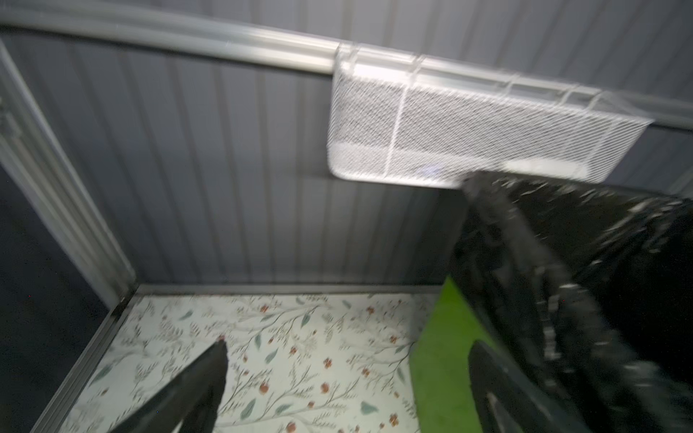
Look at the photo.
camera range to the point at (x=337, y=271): 0.60m
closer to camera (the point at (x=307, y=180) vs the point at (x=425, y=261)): The point at (x=307, y=180)
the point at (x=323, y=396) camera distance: 0.43m
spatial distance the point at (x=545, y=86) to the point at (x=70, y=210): 0.78m
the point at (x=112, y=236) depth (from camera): 0.48m
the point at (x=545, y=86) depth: 0.36m
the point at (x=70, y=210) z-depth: 0.41m
